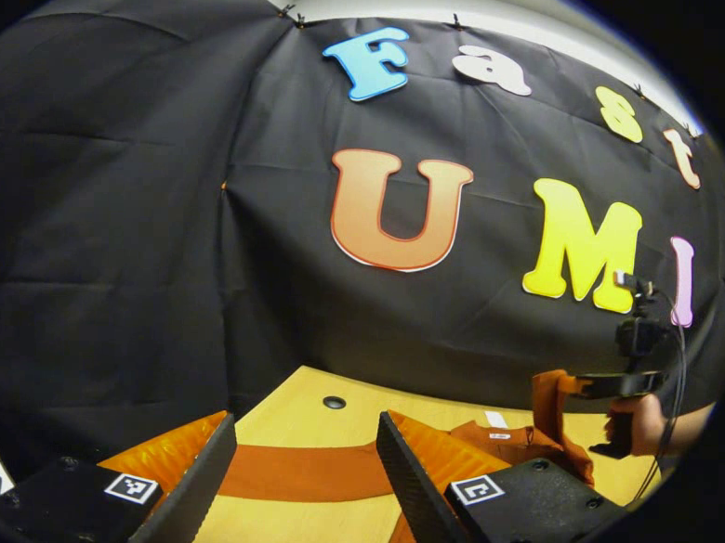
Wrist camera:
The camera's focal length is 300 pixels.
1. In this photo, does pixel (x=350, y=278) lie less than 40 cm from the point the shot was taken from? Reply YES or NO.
NO
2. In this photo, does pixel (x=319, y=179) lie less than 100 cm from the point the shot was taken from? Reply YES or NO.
YES
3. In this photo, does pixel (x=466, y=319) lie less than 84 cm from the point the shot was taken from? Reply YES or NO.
YES
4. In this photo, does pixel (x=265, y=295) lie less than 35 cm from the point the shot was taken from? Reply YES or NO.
NO
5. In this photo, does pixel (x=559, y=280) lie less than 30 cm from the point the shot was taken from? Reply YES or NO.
NO
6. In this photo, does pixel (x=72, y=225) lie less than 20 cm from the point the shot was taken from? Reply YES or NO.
NO
